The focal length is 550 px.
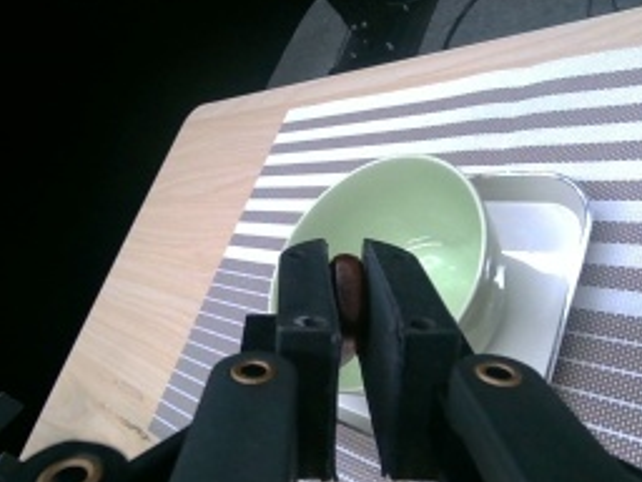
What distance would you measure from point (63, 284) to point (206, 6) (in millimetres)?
791

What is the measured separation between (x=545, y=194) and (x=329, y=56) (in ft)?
5.053

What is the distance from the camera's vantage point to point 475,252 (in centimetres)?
28.1

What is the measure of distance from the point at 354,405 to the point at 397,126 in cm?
19.9

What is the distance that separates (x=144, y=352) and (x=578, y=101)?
15.27 inches

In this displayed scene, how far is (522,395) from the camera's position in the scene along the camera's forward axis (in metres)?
0.065

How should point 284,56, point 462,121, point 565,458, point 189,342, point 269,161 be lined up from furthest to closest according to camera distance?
point 284,56
point 269,161
point 189,342
point 462,121
point 565,458

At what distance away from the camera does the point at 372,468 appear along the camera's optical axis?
285 millimetres

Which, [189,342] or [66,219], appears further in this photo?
[66,219]

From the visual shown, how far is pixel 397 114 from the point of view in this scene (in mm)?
403

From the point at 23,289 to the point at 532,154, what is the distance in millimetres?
1116

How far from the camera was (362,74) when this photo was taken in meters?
0.457

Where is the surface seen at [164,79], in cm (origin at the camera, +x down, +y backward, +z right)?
(-40.2, -133.0, -39.0)

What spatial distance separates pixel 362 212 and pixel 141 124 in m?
1.119

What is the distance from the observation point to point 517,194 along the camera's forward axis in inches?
11.83

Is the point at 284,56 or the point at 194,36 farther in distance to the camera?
the point at 284,56

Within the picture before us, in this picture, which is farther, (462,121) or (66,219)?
(66,219)

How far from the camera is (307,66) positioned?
1708 mm

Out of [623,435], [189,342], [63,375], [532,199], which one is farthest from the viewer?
[63,375]

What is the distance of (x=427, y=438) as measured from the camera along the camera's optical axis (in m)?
0.078

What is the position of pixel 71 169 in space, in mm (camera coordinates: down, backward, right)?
(-159, -1174, -554)

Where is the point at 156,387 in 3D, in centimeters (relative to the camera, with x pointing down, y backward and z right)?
(12.1, -44.3, -13.6)

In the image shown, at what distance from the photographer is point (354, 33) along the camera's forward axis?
1.636 m
